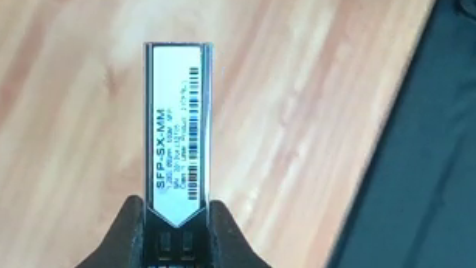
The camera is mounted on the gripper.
length of the white label @ (177,65) (m) = 0.034
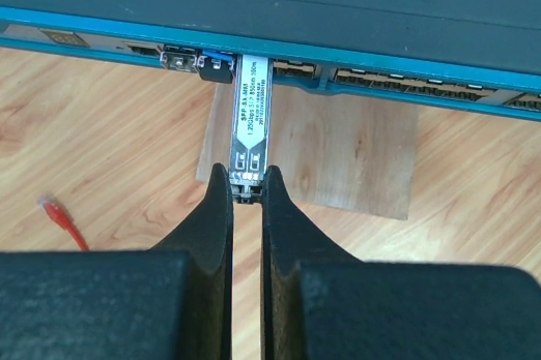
length of the white printed label (m) = 0.033
